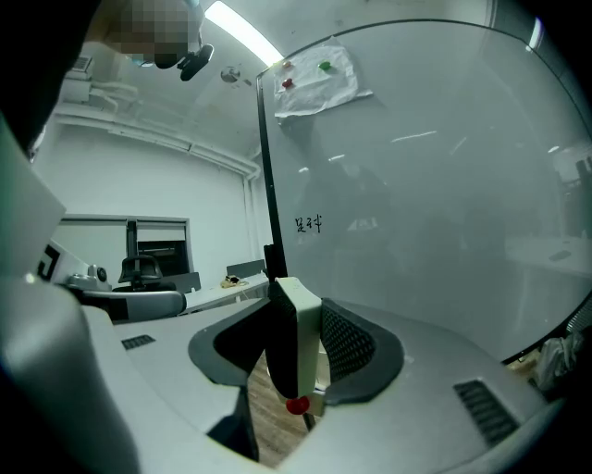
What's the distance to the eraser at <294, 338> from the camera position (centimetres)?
8.6
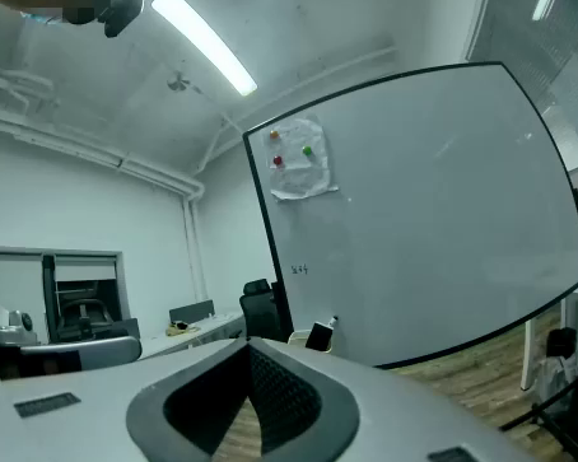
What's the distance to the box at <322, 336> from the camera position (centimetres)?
46.1
